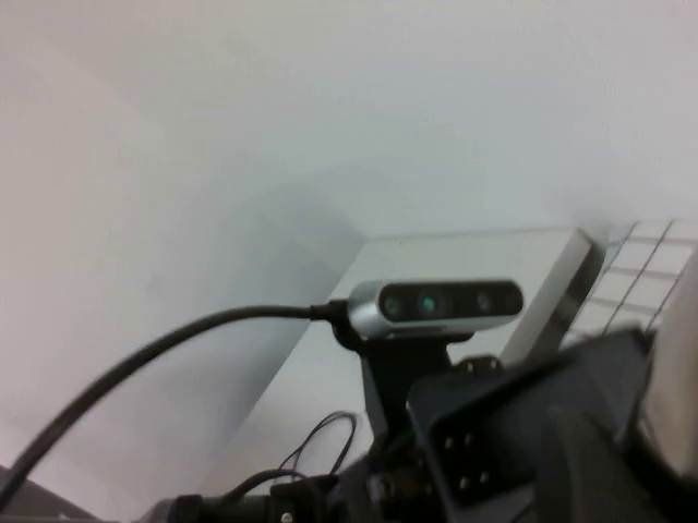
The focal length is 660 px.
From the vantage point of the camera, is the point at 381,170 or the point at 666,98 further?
the point at 381,170

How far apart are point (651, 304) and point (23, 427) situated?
102.6cm

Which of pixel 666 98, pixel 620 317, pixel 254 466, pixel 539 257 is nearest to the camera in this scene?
pixel 666 98

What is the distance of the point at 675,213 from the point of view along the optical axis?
0.639 m

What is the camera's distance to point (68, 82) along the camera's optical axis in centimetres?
108.7

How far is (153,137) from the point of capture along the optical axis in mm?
1147

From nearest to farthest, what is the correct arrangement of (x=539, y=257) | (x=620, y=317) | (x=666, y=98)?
(x=666, y=98)
(x=620, y=317)
(x=539, y=257)

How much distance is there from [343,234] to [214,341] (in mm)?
317

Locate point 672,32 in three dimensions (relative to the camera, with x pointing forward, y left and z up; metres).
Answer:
(0.455, -0.222, 0.167)

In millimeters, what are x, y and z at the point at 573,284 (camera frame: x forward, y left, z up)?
(801, -272, -11)

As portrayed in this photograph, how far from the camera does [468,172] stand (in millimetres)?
804

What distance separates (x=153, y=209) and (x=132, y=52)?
290 mm

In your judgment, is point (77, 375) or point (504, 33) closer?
point (504, 33)

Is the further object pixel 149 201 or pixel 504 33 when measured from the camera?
pixel 149 201

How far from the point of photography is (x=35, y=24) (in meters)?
1.044

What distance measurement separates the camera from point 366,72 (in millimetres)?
741

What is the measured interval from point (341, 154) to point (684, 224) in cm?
46.4

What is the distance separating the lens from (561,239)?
2.686 feet

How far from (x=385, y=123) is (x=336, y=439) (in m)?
0.443

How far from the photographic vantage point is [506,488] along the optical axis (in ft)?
0.587

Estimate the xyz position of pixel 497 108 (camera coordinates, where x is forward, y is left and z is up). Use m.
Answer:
(0.660, -0.150, 0.166)

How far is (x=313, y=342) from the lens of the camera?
47.63 inches

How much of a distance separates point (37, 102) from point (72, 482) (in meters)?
0.678
